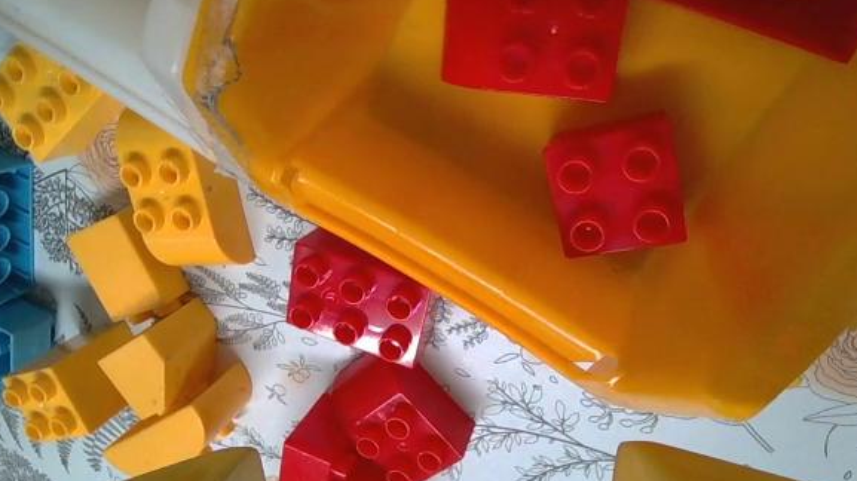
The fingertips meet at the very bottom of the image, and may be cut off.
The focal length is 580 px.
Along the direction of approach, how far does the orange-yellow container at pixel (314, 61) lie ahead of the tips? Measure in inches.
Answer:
2.8 in
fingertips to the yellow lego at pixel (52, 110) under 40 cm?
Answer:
Yep
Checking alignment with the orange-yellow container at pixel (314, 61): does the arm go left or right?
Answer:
Left
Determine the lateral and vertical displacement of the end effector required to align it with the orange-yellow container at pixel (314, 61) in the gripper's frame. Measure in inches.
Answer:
Left: 1.1 in, up: 2.1 in
